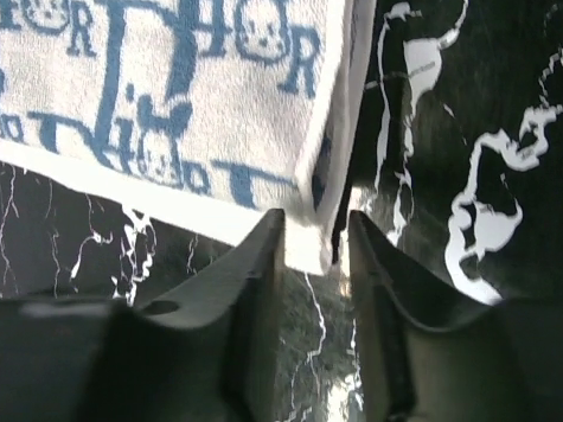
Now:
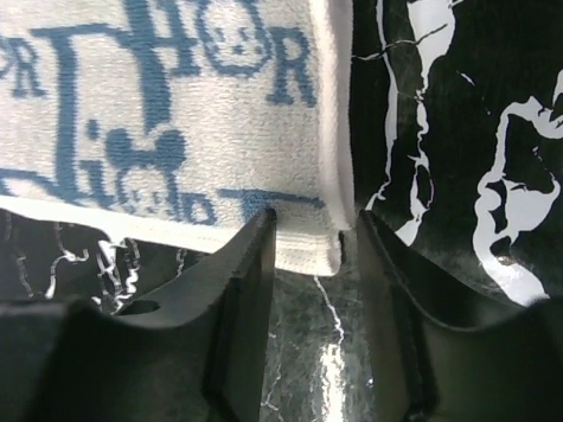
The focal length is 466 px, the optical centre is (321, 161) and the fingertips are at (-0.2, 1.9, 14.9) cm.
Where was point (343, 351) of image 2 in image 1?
[325, 349]
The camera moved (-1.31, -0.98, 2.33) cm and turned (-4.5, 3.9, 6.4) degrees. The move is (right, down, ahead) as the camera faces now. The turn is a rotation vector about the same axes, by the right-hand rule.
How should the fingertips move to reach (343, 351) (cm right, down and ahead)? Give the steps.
Same point in image 1: (325, 349)
Lens distortion: small
Corrected for the turn = (325, 349) rotated by (4.5, -3.9, -6.4) degrees = (312, 308)
Disparity in y = 308 - 351 = -43 px
Pixels from centre = 308 - 161 = 147 px
Depth = (focal length * move down - pixels from centre * move ahead) / disparity = (466 * (-0.98) - 147 * 2.33) / (-43) = (-456.68 - 342.51) / (-43) = -799.19 / (-43) = 18.6 cm
Right of the camera = (x - centre x) * depth / focal length = (343 - 321) * 18.6 / 466 = 0.9 cm
Down from the camera = (y - centre y) * depth / focal length = (351 - 161) * 18.6 / 466 = 7.6 cm
Offset = (right, down, depth) - fingertips = (0.9, 7.6, 18.6) - (-0.2, 1.9, 14.9) = (1.1, 5.7, 3.7) cm
Would the fingertips close on that exact spot? no
